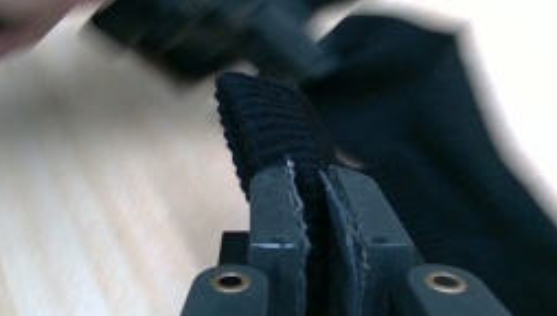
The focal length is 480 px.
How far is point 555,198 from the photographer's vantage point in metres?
0.181

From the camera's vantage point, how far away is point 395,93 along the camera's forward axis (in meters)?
0.207

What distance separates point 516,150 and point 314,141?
0.115 meters

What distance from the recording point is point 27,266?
18.1cm

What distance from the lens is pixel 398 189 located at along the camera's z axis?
18.6cm

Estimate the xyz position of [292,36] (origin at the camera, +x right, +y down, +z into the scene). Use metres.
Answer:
(0.005, -0.046, 0.183)

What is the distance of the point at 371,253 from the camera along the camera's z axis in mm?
76

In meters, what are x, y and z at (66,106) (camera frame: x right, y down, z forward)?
(-0.104, -0.025, 0.232)

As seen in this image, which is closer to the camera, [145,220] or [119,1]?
[119,1]

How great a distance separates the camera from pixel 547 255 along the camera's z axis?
164 millimetres

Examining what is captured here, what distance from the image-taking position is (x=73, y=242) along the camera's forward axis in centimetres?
18.6

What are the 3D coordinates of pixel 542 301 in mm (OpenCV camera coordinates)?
(86, 47, 155)

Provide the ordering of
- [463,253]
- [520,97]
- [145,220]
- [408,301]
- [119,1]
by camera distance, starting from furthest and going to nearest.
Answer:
1. [520,97]
2. [145,220]
3. [463,253]
4. [119,1]
5. [408,301]

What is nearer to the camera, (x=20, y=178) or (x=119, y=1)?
(x=119, y=1)

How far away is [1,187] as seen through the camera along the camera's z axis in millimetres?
204

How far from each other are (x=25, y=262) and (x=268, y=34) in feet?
0.423

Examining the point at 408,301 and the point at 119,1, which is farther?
the point at 119,1

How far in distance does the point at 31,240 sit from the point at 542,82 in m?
0.230

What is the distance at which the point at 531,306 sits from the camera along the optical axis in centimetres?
15.5

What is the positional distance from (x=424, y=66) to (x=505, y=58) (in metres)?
0.047

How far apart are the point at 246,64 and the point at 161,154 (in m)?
0.057

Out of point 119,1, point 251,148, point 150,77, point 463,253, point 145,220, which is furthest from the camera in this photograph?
point 150,77

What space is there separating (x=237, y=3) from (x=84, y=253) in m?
0.112
